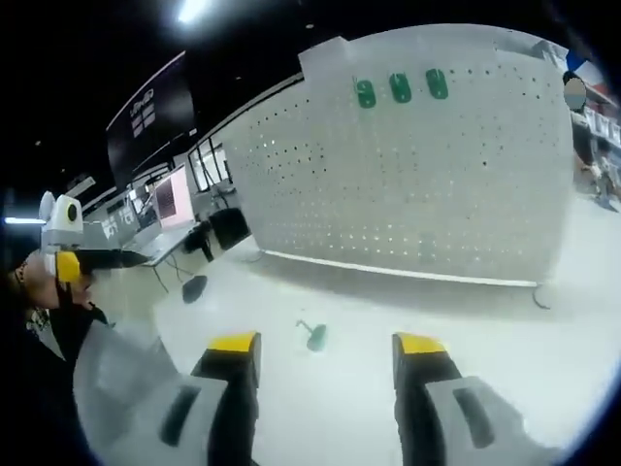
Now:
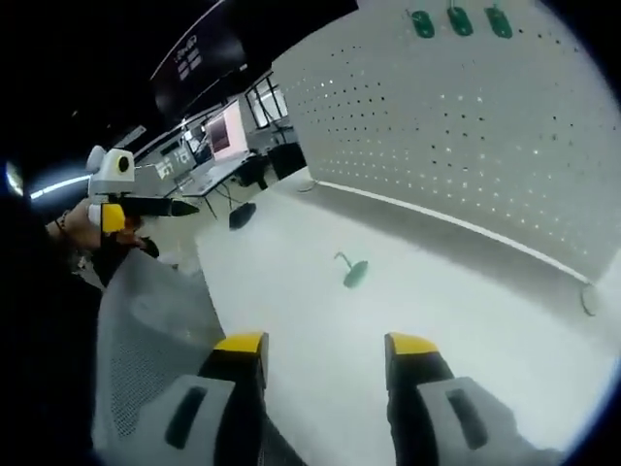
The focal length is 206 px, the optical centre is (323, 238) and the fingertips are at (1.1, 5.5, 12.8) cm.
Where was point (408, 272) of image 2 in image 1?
[365, 328]
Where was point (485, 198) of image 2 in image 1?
[426, 248]
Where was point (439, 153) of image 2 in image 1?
[379, 215]
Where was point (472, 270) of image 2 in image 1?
[424, 313]
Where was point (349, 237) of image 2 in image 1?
[304, 304]
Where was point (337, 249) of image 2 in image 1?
[296, 317]
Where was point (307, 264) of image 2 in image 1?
[268, 334]
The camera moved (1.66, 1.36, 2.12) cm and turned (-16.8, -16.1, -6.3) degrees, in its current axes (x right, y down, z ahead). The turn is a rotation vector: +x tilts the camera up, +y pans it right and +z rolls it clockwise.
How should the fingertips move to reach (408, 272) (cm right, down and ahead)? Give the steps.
Match in image 1: (365, 328)
Lens distortion: small
Without the rotation = (365, 328) rotated by (16.8, 16.1, 6.3) degrees = (417, 274)
Parallax in x = 417 - 408 = 9 px, too small to triangulate
Estimated depth: about 25.6 cm
Right of the camera: about 11.2 cm
Down from the camera: about 4.5 cm
From the fingertips = (right, down, depth) - fingertips = (11.2, 4.5, 25.6) - (1.1, 5.5, 12.8) = (10.1, -1.0, 12.8) cm
Is that point where the fingertips would close? no
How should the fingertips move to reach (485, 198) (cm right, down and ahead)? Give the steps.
Match in image 1: (426, 248)
Lens distortion: too large to triangulate
Estimated depth: about 22.3 cm
Right of the camera: about 23.1 cm
Down from the camera: about -5.7 cm
From the fingertips = (right, down, depth) - fingertips = (23.1, -5.7, 22.3) - (1.1, 5.5, 12.8) = (22.0, -11.2, 9.5) cm
Is that point where the fingertips would close? no
